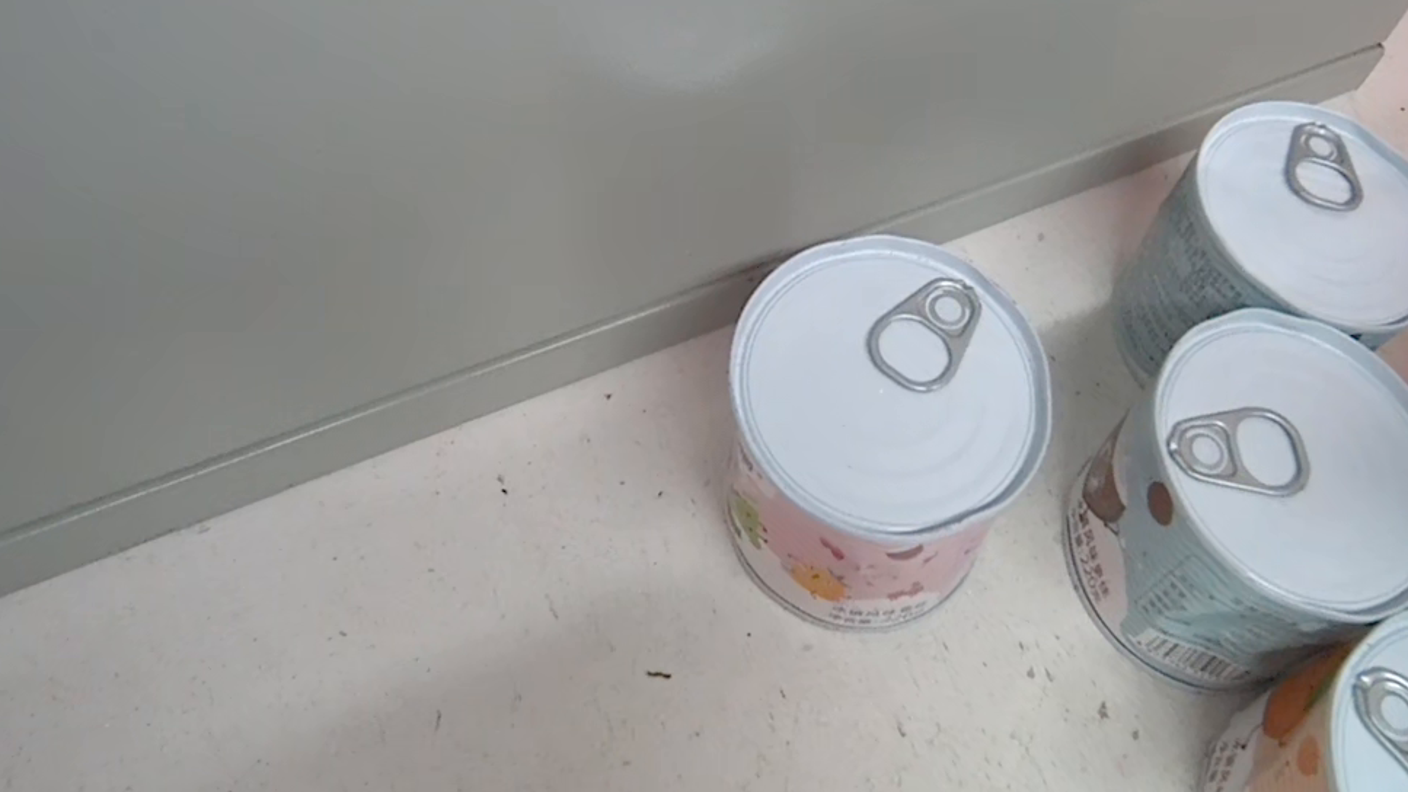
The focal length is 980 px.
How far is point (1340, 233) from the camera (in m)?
0.269
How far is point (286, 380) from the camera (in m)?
0.224
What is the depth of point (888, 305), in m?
0.235
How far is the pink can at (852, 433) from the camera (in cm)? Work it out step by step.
Physical size ~ 7.2 cm
Edges: (733, 433), (1049, 433)
Size in the image = 1049 - 733 = 316 px
Depth = focal length * physical size / size in the image = 980 * 7.2 / 316 = 22.3 cm
